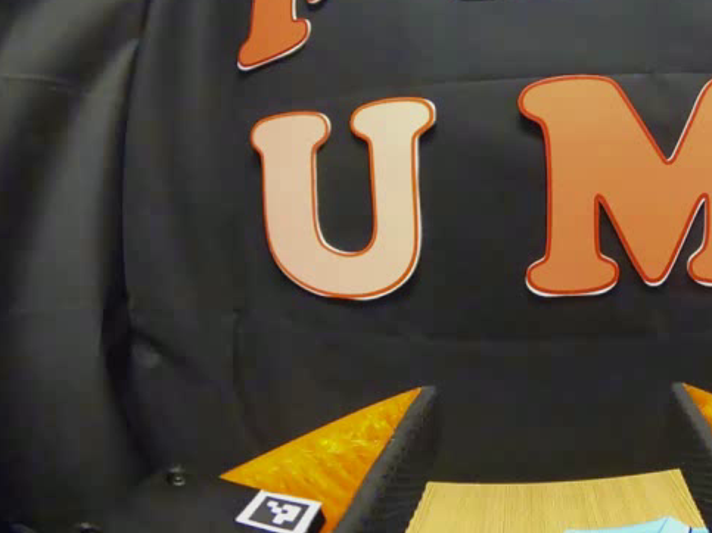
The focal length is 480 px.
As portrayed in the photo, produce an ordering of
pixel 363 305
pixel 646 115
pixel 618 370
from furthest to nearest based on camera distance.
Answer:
pixel 363 305 → pixel 618 370 → pixel 646 115

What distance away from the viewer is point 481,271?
0.636 meters

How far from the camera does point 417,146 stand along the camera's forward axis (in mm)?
648

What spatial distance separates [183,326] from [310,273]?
0.291 meters

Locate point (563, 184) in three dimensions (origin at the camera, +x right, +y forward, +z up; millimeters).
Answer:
(269, 561, 120)

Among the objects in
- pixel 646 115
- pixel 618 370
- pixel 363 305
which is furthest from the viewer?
pixel 363 305

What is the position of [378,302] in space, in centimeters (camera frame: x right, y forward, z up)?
(3.1, 71.3, -6.1)

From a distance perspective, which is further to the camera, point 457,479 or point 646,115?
point 457,479

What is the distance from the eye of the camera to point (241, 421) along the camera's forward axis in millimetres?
859

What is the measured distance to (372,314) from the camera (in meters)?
0.721

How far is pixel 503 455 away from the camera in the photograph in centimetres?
70.3

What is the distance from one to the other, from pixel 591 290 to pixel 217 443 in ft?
2.451

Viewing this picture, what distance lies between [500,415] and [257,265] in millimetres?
476

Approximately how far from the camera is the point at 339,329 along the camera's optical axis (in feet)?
2.462

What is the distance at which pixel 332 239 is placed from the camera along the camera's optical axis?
2.415 feet

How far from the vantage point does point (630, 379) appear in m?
0.590

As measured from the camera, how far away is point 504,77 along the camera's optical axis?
581 mm

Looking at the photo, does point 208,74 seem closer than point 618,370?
No

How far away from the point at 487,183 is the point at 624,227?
0.199 m

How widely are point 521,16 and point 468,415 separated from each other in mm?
697

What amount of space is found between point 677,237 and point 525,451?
45.7cm

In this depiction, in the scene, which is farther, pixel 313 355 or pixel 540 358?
pixel 313 355

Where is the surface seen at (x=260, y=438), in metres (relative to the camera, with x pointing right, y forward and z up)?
(-0.218, 0.871, -0.378)
